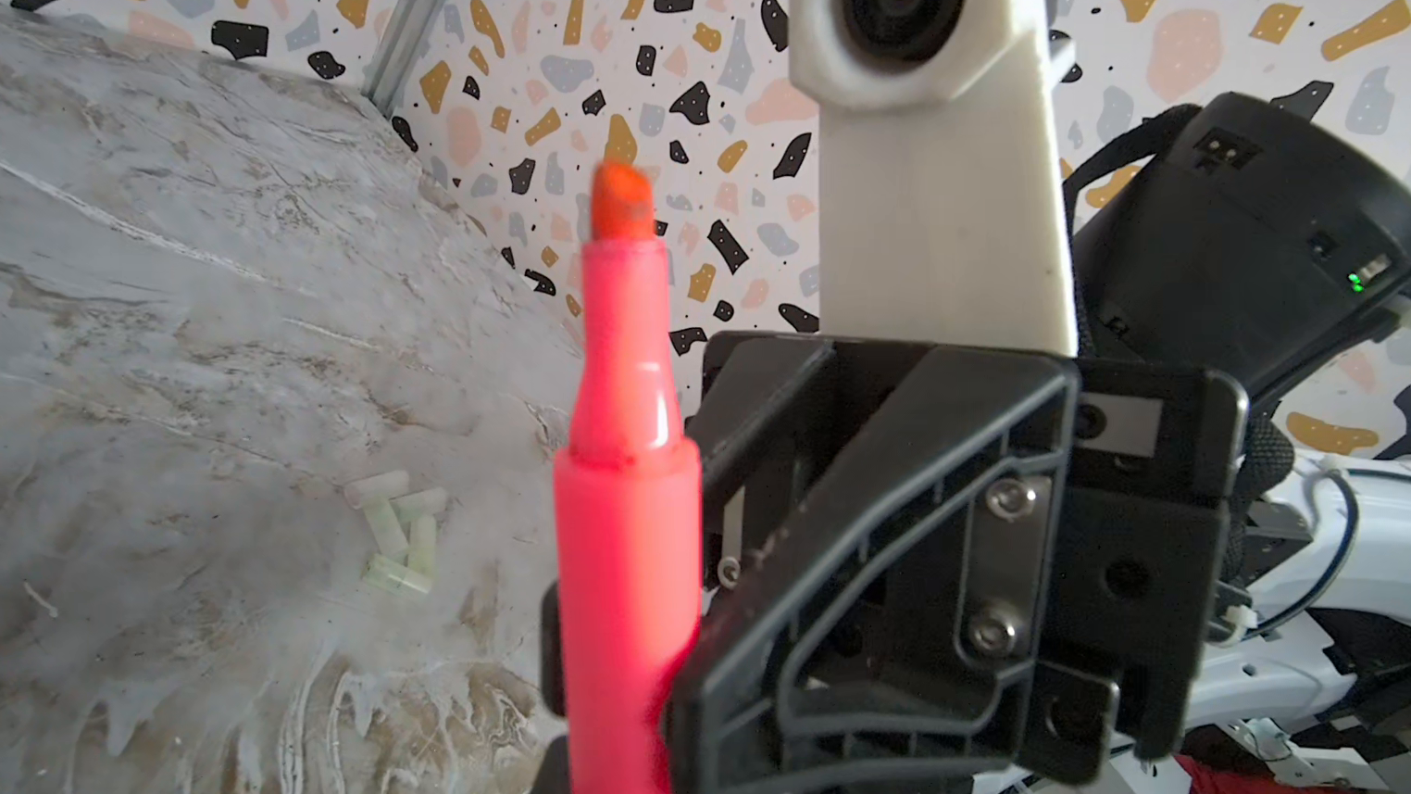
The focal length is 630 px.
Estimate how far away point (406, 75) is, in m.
0.758
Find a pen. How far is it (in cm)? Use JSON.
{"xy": [628, 559], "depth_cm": 6.3}
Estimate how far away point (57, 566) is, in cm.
26.5
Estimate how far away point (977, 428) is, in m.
0.091
